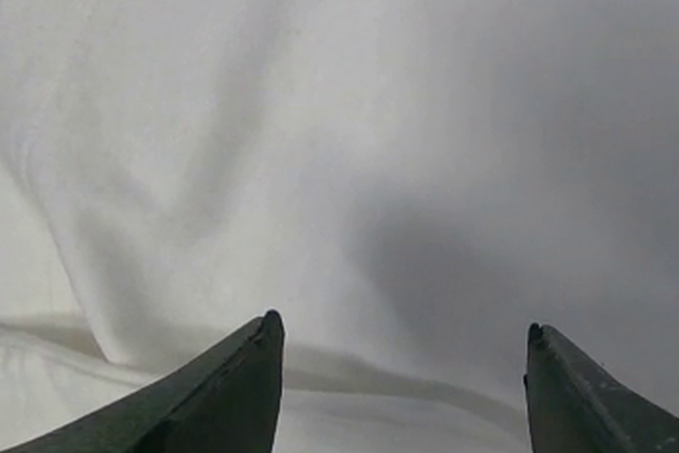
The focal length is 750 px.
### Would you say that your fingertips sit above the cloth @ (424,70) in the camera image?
No

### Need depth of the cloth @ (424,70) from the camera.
About 16.6 centimeters

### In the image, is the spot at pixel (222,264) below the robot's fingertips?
No

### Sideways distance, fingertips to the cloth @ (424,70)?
0.3 centimeters to the right

